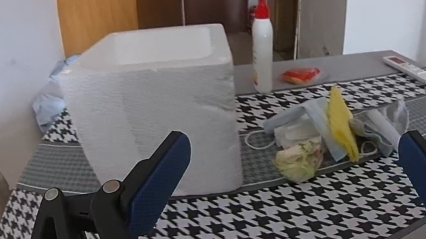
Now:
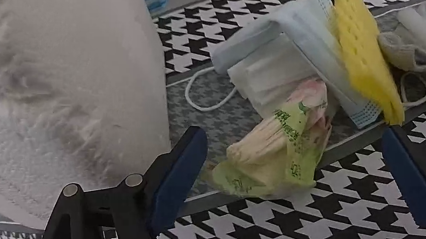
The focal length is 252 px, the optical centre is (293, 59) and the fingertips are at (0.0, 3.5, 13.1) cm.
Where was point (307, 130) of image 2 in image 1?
[312, 153]
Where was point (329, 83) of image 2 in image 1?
[323, 137]
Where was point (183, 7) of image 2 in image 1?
[237, 96]
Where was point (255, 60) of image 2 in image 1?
[290, 125]
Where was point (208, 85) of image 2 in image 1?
[258, 138]
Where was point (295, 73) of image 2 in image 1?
[308, 133]
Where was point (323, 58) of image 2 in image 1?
[323, 126]
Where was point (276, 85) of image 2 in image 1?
[298, 138]
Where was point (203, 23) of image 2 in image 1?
[251, 107]
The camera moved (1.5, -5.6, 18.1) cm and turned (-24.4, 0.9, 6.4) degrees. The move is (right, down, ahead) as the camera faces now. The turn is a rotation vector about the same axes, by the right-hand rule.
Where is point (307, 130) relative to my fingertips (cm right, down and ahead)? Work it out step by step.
Match in image 1: (312, 153)
Lens distortion: small
Corrected for the turn = (312, 153) rotated by (24.4, -0.9, -6.4) degrees = (311, 40)
Shift in y = 40 - 130 = -90 px
Pixels from centre = 40 - 59 = -19 px
Depth = (focal length · move down - pixels from centre · move ahead) / shift = (252 · (-5.6) - (-19) · 18.1) / (-90) = (-1411.2 - (-343.9)) / (-90) = -1067.3 / (-90) = 11.9 cm
Right of the camera = (x - centre x) · depth / focal length = (307 - 293) · 11.9 / 252 = 0.7 cm
Down from the camera = (y - centre y) · depth / focal length = (130 - 59) · 11.9 / 252 = 3.4 cm
From the fingertips = (right, down, depth) - fingertips = (0.7, 3.4, 11.9) - (0.0, 3.5, 13.1) = (0.7, -0.1, -1.2) cm
Between the fingers? yes
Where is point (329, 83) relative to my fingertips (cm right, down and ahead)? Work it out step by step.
Match in image 1: (323, 137)
Lens distortion: too large to triangulate
Estimated depth ≈ 13.9 cm
Right of the camera = (x - centre x) · depth / focal length = (329 - 293) · 13.9 / 252 = 2.0 cm
Down from the camera = (y - centre y) · depth / focal length = (83 - 59) · 13.9 / 252 = 1.3 cm
From the fingertips = (right, down, depth) - fingertips = (2.0, 1.3, 13.9) - (0.0, 3.5, 13.1) = (2.0, -2.2, 0.8) cm
Between the fingers? no
